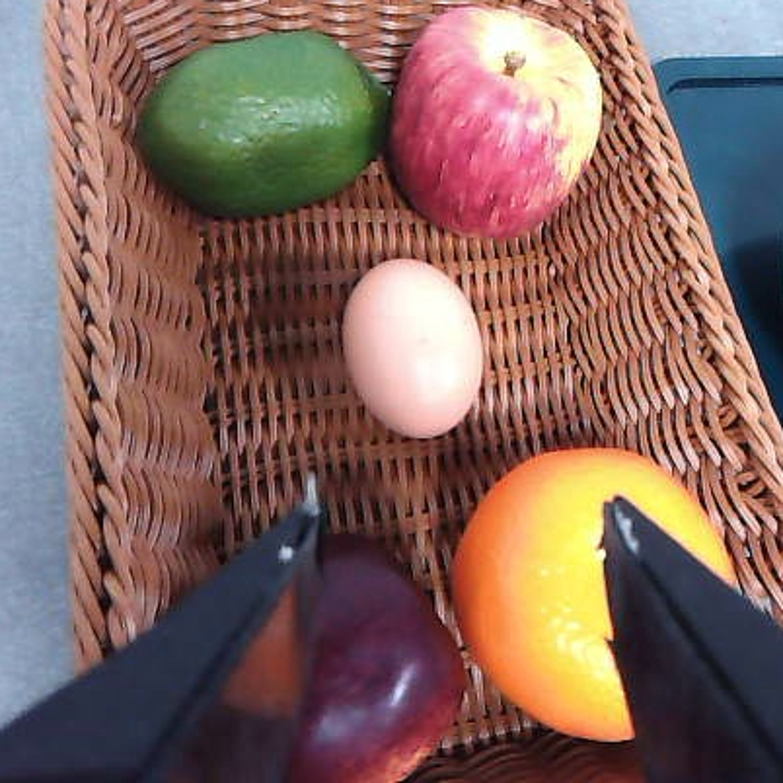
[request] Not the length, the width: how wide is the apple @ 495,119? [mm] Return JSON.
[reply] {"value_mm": 69}
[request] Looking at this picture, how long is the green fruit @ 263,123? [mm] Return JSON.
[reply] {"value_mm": 82}
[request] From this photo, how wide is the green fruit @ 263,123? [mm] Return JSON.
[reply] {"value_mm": 56}
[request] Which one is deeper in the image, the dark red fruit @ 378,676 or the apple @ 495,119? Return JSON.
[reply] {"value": "apple"}
